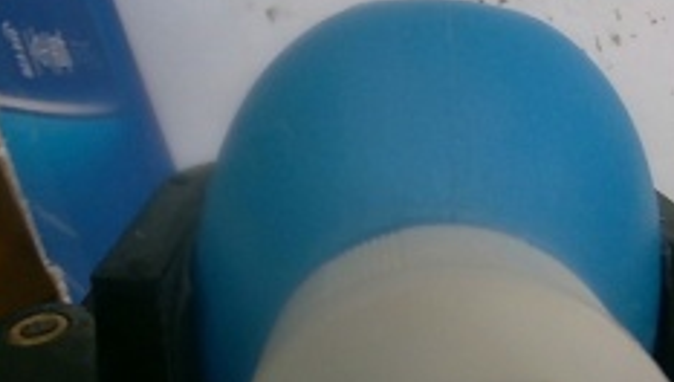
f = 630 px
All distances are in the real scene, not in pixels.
the spot at <218, 96> → the spot at <203, 128> length - 2.1 cm.
camera proximity the spot at <59, 247> vs the spot at <146, 44> - The spot at <59, 247>.
point-to-point distance the spot at <146, 44>–the spot at <73, 270> - 17.3 cm.
range to the spot at <218, 96> - 36.5 cm.
the spot at <163, 111> camera range - 36.8 cm.
camera proximity the spot at <203, 128> vs the spot at <73, 270> - The spot at <73, 270>.
measured depth of the spot at <166, 21> - 35.6 cm.
